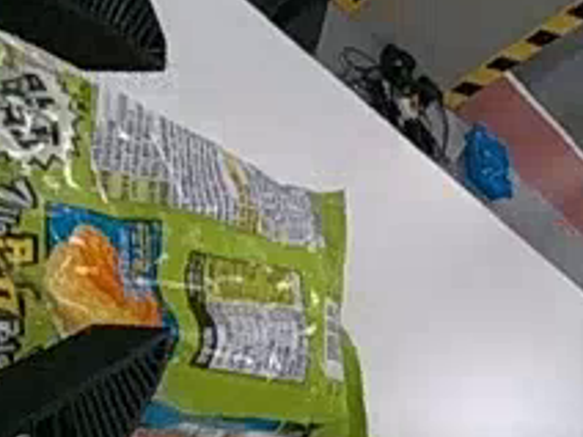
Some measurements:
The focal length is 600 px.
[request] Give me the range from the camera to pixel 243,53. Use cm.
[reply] Pixel 243,53 has a depth from the camera of 53.3 centimeters.
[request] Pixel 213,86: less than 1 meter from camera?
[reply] Yes.
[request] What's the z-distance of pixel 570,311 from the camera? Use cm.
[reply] From the lens, pixel 570,311 is about 78.1 centimeters away.
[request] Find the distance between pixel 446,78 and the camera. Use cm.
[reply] The distance from the camera to pixel 446,78 is 240.7 centimeters.
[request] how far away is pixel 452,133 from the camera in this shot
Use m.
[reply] Seen from the camera, pixel 452,133 lies at a depth of 2.362 meters.
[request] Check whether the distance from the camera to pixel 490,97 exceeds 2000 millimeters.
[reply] Yes.
